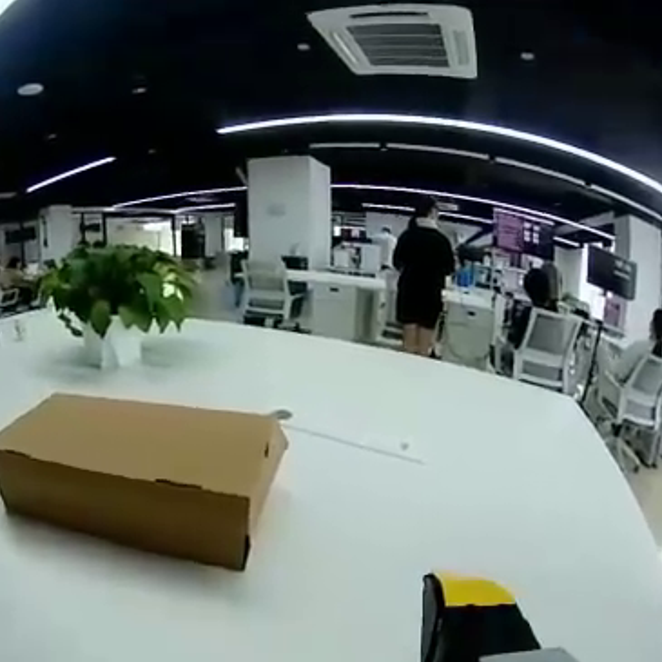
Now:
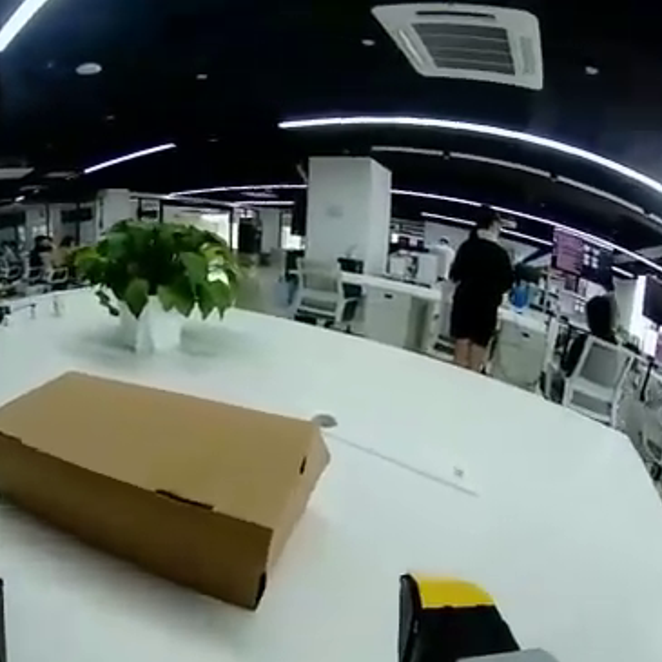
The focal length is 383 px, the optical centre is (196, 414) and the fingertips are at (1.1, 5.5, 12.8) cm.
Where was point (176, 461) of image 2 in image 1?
[165, 457]
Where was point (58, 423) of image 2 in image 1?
[57, 437]
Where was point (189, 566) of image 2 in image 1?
[184, 541]
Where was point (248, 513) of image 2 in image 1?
[228, 488]
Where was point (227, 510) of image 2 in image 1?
[212, 488]
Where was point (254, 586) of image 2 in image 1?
[241, 549]
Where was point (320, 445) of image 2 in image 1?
[279, 434]
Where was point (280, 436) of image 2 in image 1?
[245, 429]
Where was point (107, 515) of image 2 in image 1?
[112, 509]
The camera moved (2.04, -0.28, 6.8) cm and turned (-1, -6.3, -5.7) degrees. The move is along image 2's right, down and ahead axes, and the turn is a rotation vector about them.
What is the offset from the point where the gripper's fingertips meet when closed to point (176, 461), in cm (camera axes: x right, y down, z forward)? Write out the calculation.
Match in image 1: (165, 457)
Lens distortion: small
With the camera's turn undone = (165, 457) rotated by (1, 6.3, 5.7) degrees = (203, 449)
Disparity in x = 203 − 176 = 27 px
Pixels from centre = 203 − 196 = 7 px
Depth = (focal length × move right − pixels from centre × move ahead) ÷ disparity = (383 × 2.04 − 7 × 6.8) ÷ 27 = (781.32 − 47.6) ÷ 27 = 733.72 ÷ 27 = 27.2 cm
Right of the camera = (x − centre x) × depth ÷ focal length = (176 − 196) × 27.2 ÷ 383 = -1.4 cm
Down from the camera = (y − centre y) × depth ÷ focal length = (461 − 414) × 27.2 ÷ 383 = 3.3 cm
From the fingertips = (right, down, depth) − fingertips = (-1.4, 3.3, 27.2) − (1.1, 5.5, 12.8) = (-2.5, -2.2, 14.4) cm
Would closing now pinch that exact spot? no
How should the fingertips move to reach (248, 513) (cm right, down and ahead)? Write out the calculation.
Match in image 1: (228, 488)
Lens distortion: small
With the camera's turn undone = (228, 488) rotated by (1, 6.3, 5.7) degrees = (263, 487)
Disparity in y = 487 − 513 = -26 px
Pixels from centre = 487 − 414 = 73 px
Depth = (focal length × move down − pixels from centre × move ahead) ÷ disparity = (383 × (-0.28) − 73 × 6.8) ÷ (-26) = (-107.24 − 496.4) ÷ (-26) = -603.64 ÷ (-26) = 23.2 cm
Right of the camera ≈ 3.2 cm
Down from the camera ≈ 6.2 cm
From the fingertips = (right, down, depth) − fingertips = (3.2, 6.2, 23.2) − (1.1, 5.5, 12.8) = (2.1, 0.7, 10.4) cm
Would closing now pinch that exact spot? no
